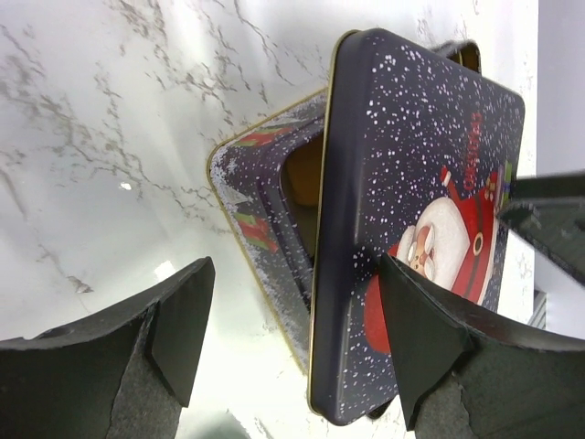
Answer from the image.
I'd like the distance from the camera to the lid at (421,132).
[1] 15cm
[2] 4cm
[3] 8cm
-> [1]
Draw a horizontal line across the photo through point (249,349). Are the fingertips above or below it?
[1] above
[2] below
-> [1]
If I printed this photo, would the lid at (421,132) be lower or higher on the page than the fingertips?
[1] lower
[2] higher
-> [2]
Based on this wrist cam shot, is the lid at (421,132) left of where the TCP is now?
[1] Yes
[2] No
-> [2]
